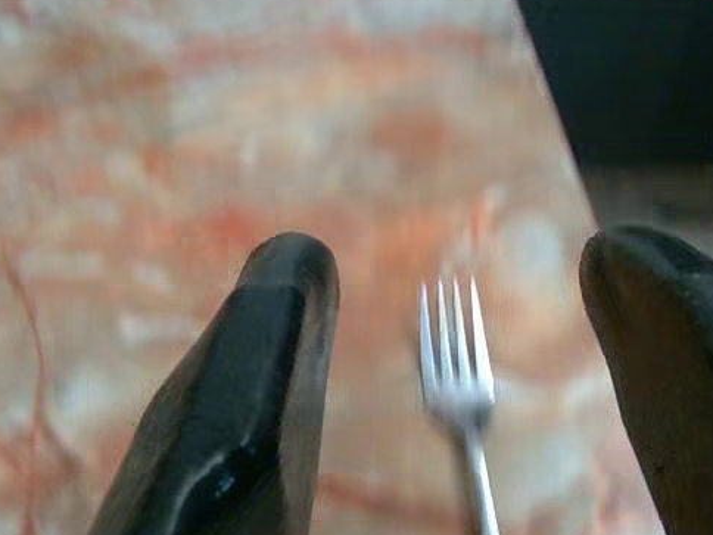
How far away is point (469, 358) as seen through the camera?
0.213 metres

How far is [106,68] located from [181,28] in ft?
0.276

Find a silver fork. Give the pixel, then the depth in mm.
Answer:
[461,392], 201 mm

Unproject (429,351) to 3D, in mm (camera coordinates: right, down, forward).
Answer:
(27, 30, 216)

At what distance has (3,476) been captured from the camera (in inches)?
7.40

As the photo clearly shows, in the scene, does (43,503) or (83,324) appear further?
(83,324)

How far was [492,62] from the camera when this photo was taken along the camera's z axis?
0.413 metres

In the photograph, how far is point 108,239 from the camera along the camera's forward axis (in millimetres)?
275

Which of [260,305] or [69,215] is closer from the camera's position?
[260,305]

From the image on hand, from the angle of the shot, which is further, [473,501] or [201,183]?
[201,183]

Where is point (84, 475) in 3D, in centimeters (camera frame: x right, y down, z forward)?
(-8.3, 6.4, 18.7)

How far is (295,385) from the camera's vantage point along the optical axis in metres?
0.065

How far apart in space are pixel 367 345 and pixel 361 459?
0.046 meters

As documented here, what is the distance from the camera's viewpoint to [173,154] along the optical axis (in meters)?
0.331

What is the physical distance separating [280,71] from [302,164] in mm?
124

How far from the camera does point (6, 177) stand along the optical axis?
1.046 ft

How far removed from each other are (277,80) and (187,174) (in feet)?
0.395

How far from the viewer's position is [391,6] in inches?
19.88
